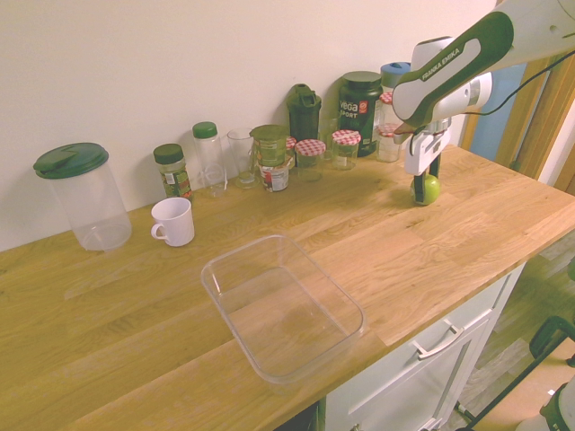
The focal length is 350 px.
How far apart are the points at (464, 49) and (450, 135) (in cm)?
39.0
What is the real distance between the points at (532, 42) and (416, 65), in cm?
27.3
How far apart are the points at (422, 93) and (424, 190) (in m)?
0.29
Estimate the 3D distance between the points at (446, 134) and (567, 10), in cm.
43.7
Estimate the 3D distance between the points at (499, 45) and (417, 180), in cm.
38.0
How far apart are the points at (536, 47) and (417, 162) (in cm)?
31.3
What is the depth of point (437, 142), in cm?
78.7
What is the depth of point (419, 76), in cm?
57.6
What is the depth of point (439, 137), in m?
0.80
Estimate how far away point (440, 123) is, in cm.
73.0
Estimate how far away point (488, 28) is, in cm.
45.1
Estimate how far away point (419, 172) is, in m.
0.74
